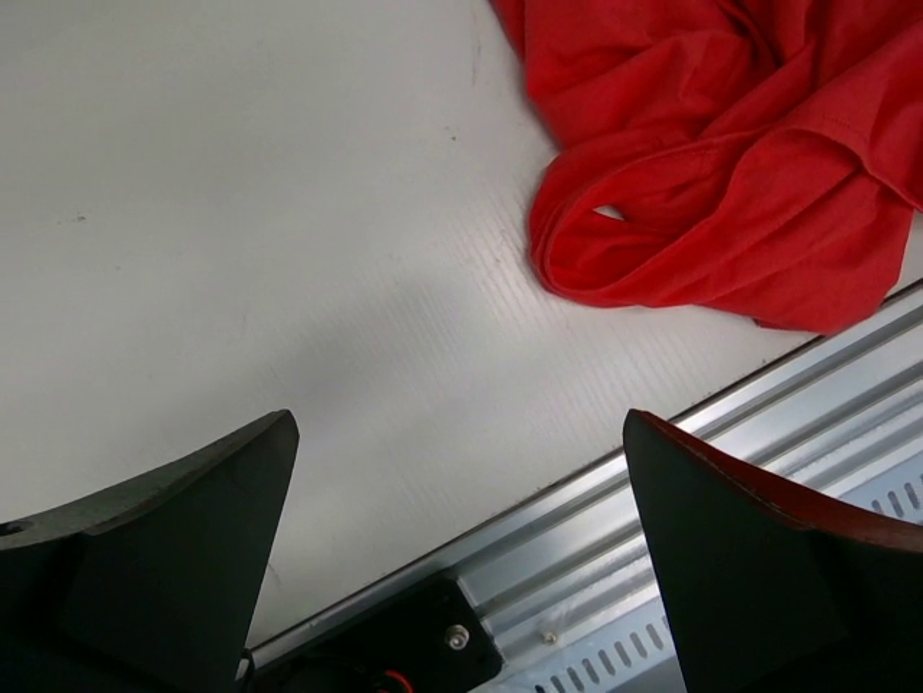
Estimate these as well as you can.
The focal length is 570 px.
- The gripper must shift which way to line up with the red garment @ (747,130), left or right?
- From what I can see, right.
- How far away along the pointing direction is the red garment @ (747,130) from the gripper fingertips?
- 179mm in the pointing direction.
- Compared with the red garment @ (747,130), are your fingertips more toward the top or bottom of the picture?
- The fingertips are closer to the bottom edge than the red garment @ (747,130).
